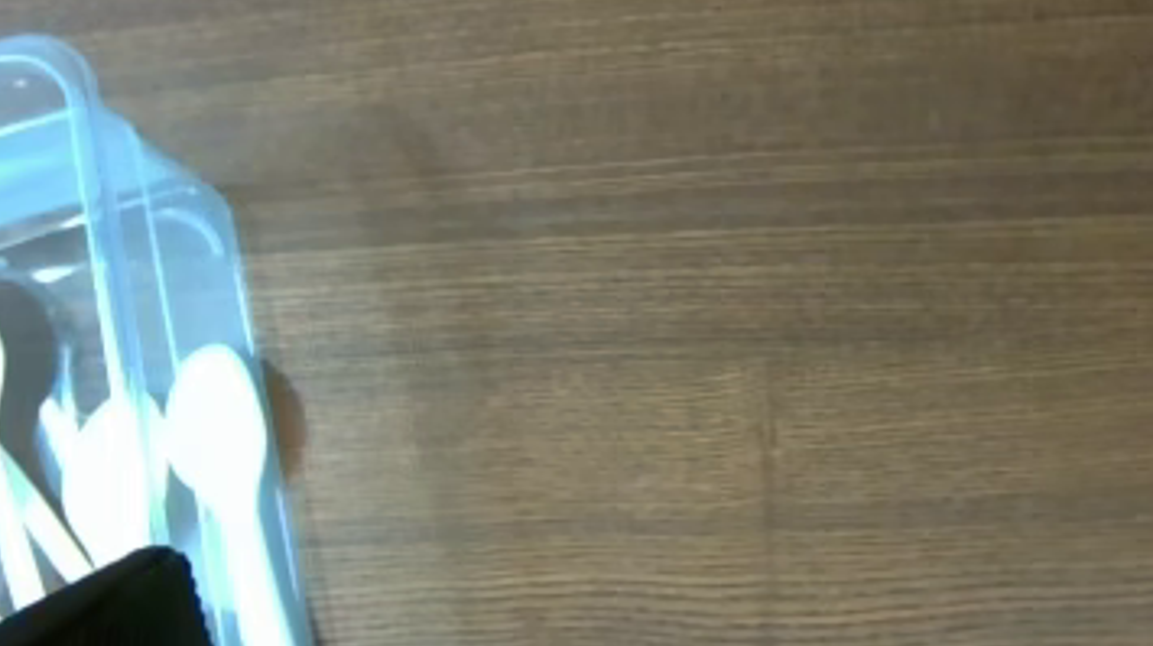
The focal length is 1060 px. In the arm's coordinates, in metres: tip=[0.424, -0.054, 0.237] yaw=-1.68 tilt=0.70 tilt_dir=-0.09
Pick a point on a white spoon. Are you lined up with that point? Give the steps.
White spoon: at (212, 407)
Where the gripper would land, going straight down: (729, 542)
Error right in the picture ~ -0.169 m
Error up in the picture ~ 0.042 m
Picture right, in the arm's axes = (cos(yaw), sin(yaw)) = (cos(-1.68), sin(-1.68)) = (-0.109, -0.994)
Picture up, in the arm's axes = (-sin(yaw), cos(yaw)) = (0.994, -0.109)
Move = error right * picture right + error up * picture up = -0.169 * (-0.109, -0.994) + 0.042 * (0.994, -0.109) = (0.060, 0.163) m
Target = tip + move = (0.424, -0.054) + (0.060, 0.163) = (0.484, 0.109) m
Length of the move = sqrt(0.060**2 + 0.163**2) = 0.174 m
Lined up (within 0.02 m)? 0.174 >= 0.02, so no
